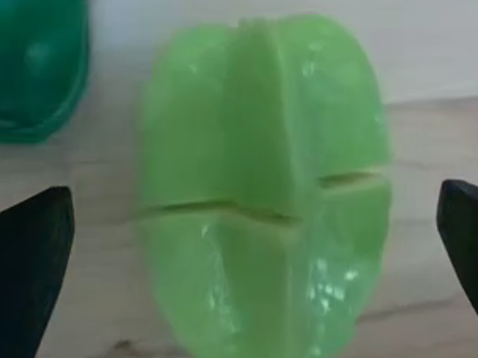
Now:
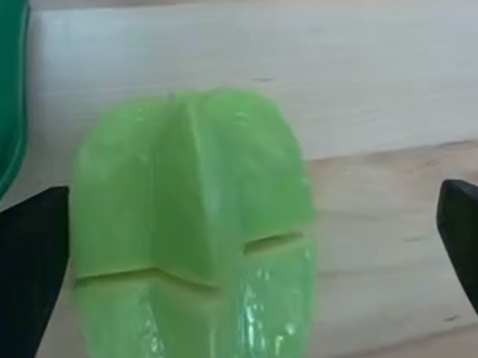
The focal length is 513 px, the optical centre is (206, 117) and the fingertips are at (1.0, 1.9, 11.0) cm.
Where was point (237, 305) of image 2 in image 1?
[310, 243]
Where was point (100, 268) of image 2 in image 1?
[168, 199]
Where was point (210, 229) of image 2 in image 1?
[288, 158]
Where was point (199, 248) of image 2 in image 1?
[275, 178]
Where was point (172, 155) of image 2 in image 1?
[252, 76]
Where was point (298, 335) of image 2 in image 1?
[364, 282]
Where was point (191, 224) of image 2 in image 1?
[270, 151]
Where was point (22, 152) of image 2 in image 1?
[85, 76]
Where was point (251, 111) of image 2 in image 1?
[330, 39]
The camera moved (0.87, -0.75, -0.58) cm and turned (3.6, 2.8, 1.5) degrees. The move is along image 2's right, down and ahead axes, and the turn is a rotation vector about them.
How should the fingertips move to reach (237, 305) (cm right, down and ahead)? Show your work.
Same point in image 1: (310, 243)
Lens distortion: small
Without the rotation = (310, 243) rotated by (-3.6, -2.8, -1.5) degrees = (289, 274)
Disparity in x = 289 − 237 = 52 px
Pixels from centre = 289 − 206 = 83 px
Depth = (focal length × move right − pixels from centre × move ahead) / disparity = (513 × 0.87 − 83 × (-0.58)) / 52 = (446.31 − (-48.14)) / 52 = 494.45 / 52 = 9.5 cm
Right of the camera = (x − centre x) × depth / focal length = (237 − 206) × 9.5 / 513 = 0.6 cm
Down from the camera = (y − centre y) × depth / focal length = (305 − 117) × 9.5 / 513 = 3.5 cm
From the fingertips = (right, down, depth) − fingertips = (0.6, 3.5, 9.5) − (1.0, 1.9, 11.0) = (-0.4, 1.6, -1.5) cm
Between the fingers? yes
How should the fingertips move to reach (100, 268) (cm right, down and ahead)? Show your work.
Same point in image 1: (168, 199)
Lens distortion: small
Without the rotation = (168, 199) rotated by (-3.6, -2.8, -1.5) degrees = (145, 234)
Disparity in x = 145 − 100 = 45 px
Pixels from centre = 145 − 206 = -61 px
Depth = (focal length × move right − pixels from centre × move ahead) / disparity = (513 × 0.87 − (-61) × (-0.58)) / 45 = (446.31 − 35.38) / 45 = 410.93 / 45 = 9.1 cm
Right of the camera = (x − centre x) × depth / focal length = (100 − 206) × 9.1 / 513 = -1.9 cm
Down from the camera = (y − centre y) × depth / focal length = (268 − 117) × 9.1 / 513 = 2.7 cm
From the fingertips = (right, down, depth) − fingertips = (-1.9, 2.7, 9.1) − (1.0, 1.9, 11.0) = (-2.9, 0.8, -1.9) cm
Between the fingers? maybe
